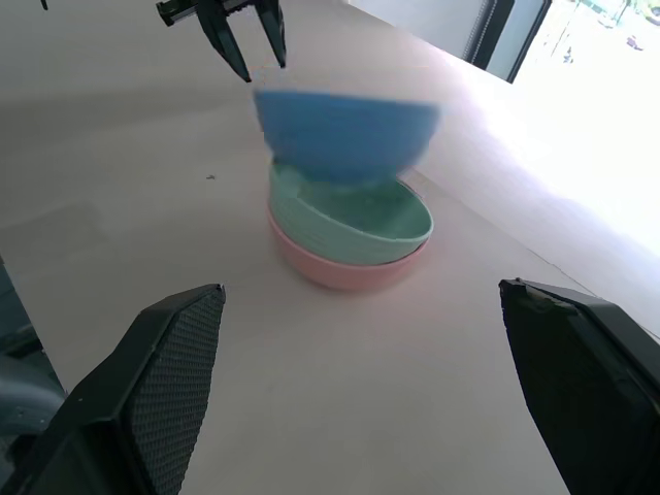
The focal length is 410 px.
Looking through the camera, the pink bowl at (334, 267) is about 30.0 centimeters away.
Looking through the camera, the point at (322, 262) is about 29.9 centimeters away.
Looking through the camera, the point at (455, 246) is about 38.5 centimeters away.
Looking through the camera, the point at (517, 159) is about 52.4 centimeters away.
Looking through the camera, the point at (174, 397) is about 7.0 centimeters away.
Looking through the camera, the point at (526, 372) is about 8.6 centimeters away.
